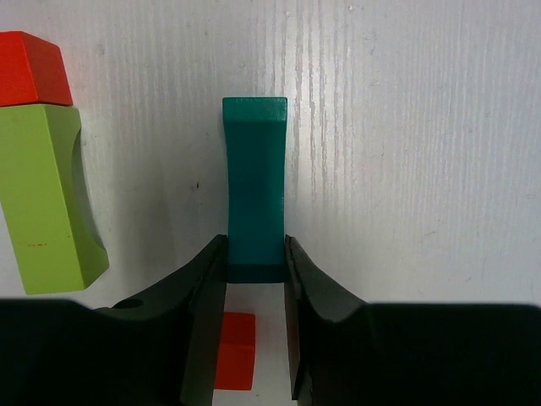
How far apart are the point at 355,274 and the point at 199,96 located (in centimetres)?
11.3

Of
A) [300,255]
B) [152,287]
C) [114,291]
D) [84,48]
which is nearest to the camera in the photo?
[152,287]

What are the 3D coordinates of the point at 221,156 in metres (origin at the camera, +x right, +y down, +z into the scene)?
(-0.023, -0.024, 0.152)

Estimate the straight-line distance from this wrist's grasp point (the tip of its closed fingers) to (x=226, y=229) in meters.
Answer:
0.018

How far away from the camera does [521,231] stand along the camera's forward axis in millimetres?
166

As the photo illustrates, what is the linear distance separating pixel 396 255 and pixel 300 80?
9.6 cm

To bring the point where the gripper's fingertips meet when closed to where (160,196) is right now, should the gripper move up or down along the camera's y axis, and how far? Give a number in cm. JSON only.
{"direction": "up", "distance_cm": 2.2}

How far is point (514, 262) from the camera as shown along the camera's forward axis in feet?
0.556

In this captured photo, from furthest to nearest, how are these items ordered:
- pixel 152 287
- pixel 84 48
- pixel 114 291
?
pixel 114 291, pixel 84 48, pixel 152 287

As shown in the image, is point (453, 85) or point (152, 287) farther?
point (453, 85)

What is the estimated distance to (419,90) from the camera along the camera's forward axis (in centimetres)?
14.9

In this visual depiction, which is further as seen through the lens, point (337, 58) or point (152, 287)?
point (337, 58)

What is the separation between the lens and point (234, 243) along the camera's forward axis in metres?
0.145

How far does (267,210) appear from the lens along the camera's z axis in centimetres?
14.3

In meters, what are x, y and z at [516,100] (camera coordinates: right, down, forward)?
(0.114, -0.050, 0.152)

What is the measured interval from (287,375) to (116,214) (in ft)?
0.400

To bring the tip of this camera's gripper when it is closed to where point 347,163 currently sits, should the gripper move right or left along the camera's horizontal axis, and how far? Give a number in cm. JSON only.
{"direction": "right", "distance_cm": 4.2}

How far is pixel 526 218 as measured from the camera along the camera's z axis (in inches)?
6.48

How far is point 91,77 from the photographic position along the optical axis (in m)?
0.142

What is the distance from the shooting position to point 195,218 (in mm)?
157

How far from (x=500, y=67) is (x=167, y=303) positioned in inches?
6.71

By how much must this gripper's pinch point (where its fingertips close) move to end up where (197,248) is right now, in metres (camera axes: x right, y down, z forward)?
(-0.029, 0.003, 0.011)

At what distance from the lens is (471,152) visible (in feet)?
0.513

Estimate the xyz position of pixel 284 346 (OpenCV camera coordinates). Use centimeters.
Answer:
(0.7, 7.3, 17.3)

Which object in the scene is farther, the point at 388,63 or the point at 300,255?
the point at 388,63

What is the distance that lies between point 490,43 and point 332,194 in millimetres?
97
